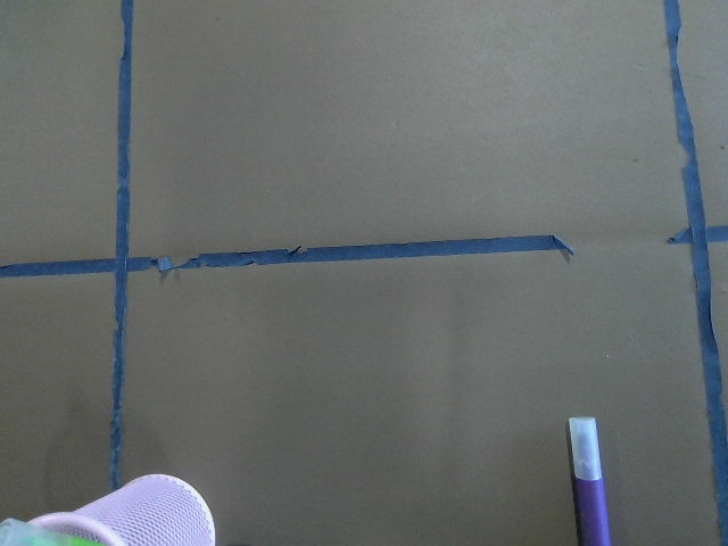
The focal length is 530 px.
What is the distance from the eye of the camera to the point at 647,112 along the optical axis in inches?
13.95

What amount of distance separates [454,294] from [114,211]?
25.7 centimetres

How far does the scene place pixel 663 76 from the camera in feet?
1.168

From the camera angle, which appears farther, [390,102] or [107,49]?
[107,49]

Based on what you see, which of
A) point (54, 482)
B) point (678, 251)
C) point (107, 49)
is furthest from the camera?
point (107, 49)

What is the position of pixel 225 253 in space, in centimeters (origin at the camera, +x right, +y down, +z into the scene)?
(-10.0, -1.3, 37.8)

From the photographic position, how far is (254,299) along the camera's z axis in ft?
1.217

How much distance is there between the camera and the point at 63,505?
36.9 centimetres

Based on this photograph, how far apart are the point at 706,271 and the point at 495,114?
0.563 feet

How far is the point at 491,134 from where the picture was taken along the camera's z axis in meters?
0.365

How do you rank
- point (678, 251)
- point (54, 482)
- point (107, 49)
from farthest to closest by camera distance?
1. point (107, 49)
2. point (54, 482)
3. point (678, 251)

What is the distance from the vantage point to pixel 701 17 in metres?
0.358

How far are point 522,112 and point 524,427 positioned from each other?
21.3 cm

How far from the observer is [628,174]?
351 millimetres

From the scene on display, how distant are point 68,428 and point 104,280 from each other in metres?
0.108

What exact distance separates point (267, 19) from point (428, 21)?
0.121m

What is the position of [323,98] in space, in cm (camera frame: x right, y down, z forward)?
(-3.0, -12.6, 38.4)

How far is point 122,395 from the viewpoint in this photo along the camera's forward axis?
374 millimetres

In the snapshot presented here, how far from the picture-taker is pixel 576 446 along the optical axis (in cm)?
32.6

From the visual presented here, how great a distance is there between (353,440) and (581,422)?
0.479 feet

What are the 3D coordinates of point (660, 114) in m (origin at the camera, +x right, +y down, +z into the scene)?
(0.198, -0.106, 0.353)

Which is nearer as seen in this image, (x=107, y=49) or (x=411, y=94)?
(x=411, y=94)
